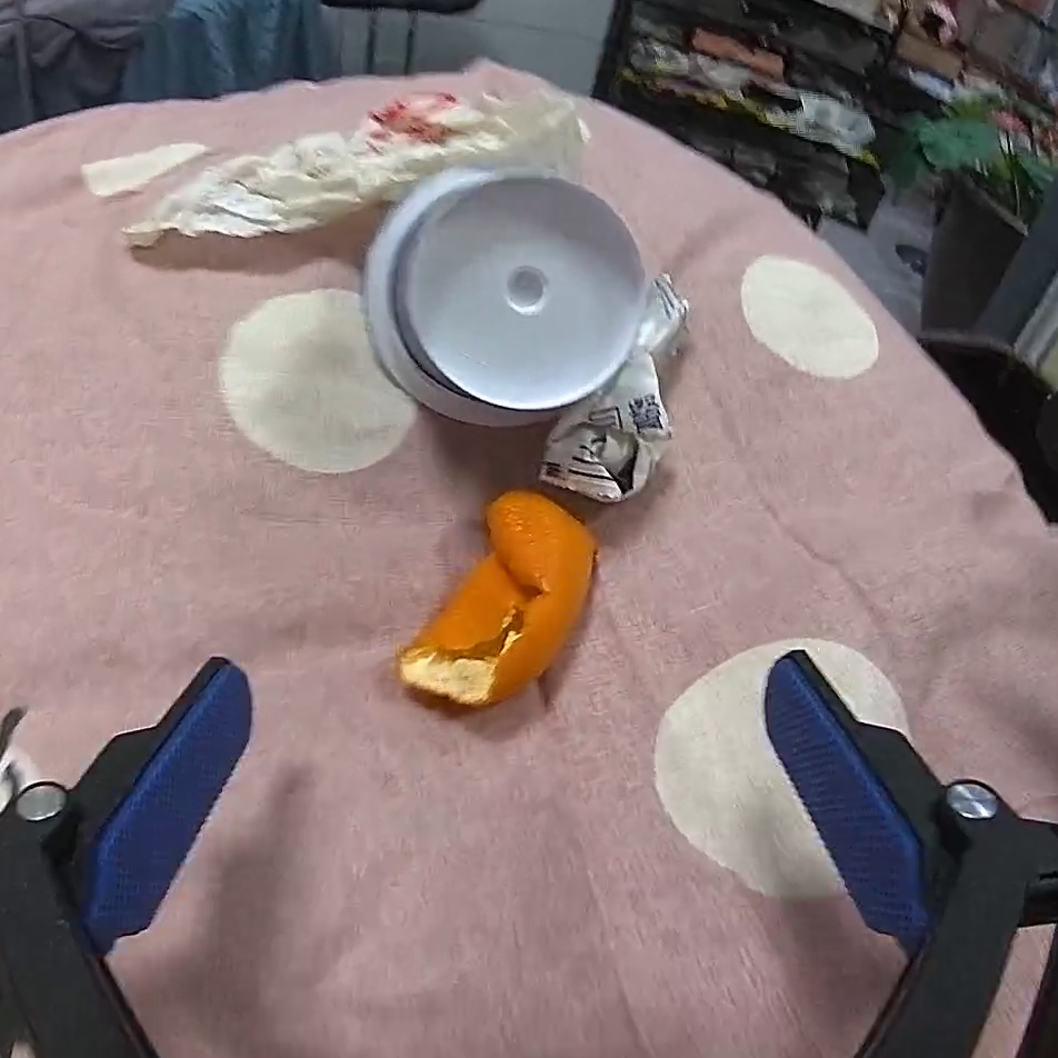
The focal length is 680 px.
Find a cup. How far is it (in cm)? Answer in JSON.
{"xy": [508, 300], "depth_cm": 17.5}
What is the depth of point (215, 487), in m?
0.181
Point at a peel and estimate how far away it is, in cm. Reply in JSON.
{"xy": [502, 611], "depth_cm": 17.1}
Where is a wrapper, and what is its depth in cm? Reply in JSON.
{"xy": [614, 439], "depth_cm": 20.6}
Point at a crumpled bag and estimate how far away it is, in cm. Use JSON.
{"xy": [341, 178], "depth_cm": 23.0}
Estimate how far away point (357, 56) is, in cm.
110.3
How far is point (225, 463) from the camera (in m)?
0.187
